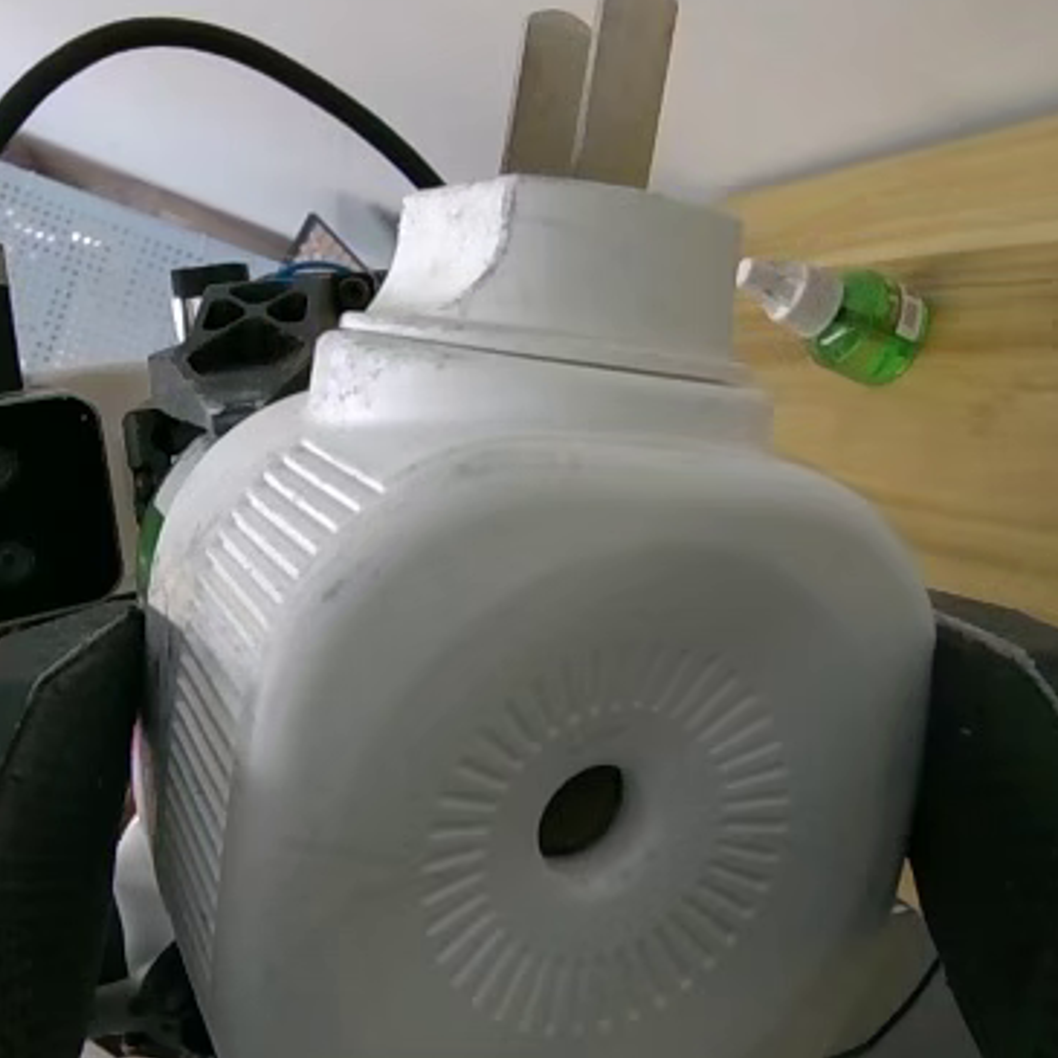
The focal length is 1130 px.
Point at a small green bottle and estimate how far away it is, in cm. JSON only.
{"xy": [862, 328], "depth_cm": 45.8}
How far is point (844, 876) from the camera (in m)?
0.090
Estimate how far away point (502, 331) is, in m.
0.083
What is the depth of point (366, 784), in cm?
7.6
